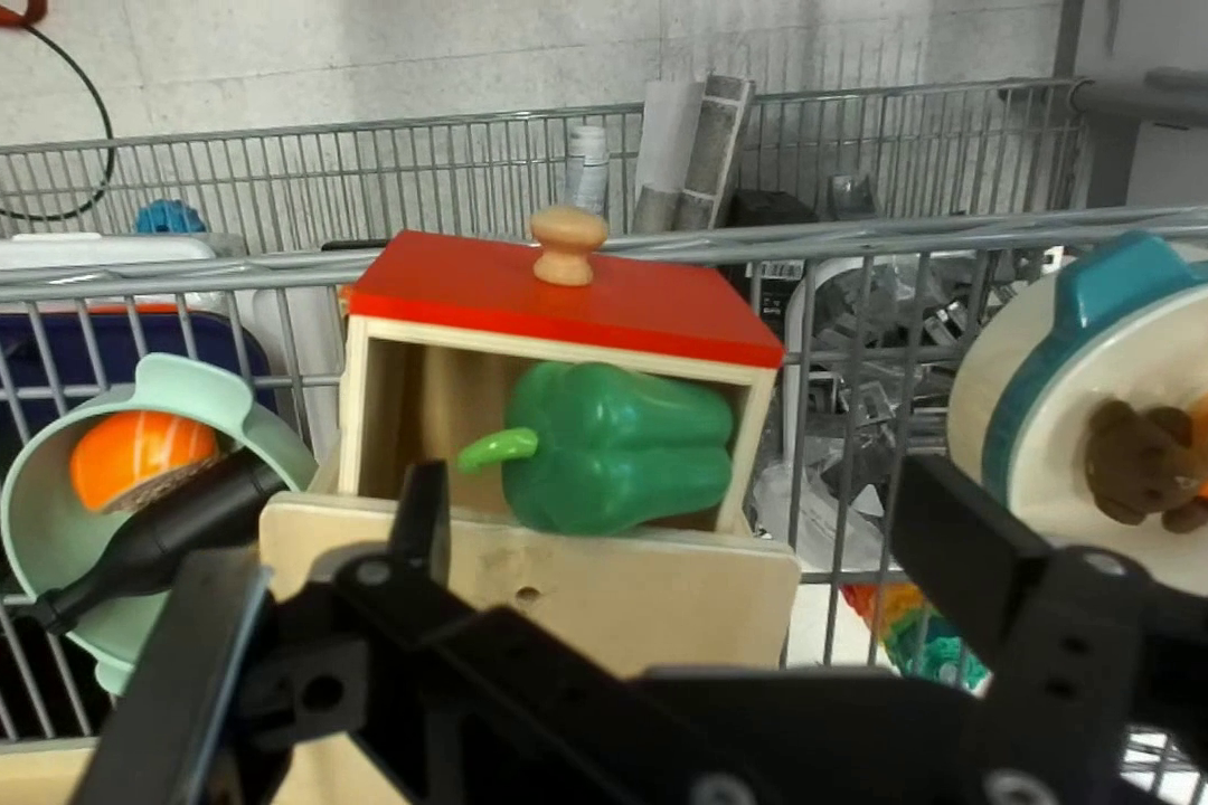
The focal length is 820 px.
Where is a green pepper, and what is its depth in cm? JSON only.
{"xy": [611, 443], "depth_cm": 19.3}
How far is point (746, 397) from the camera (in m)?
0.21
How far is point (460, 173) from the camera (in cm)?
90.5
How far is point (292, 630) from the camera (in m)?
0.11
